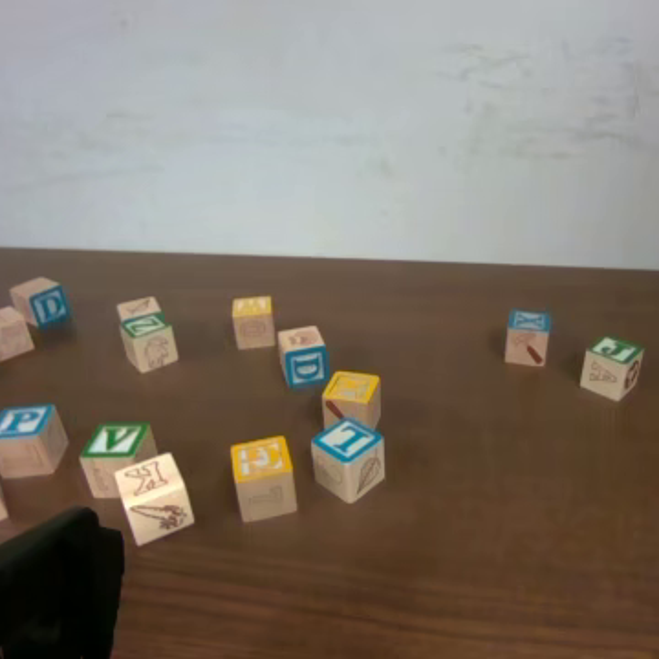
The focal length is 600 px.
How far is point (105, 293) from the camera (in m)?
0.58
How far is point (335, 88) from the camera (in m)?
0.56
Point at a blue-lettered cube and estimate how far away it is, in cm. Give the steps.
Location: (26, 440)
Opposite edges: (23, 406), (29, 474)
Span in the image = sqrt((29 - 23)^2 + (474 - 406)^2) = 68 px
Real span: about 4.1 cm
Distance = focal length * real span / span in the image = 600 * 4.1 / 68 = 36.2 cm
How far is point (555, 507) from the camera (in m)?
0.33
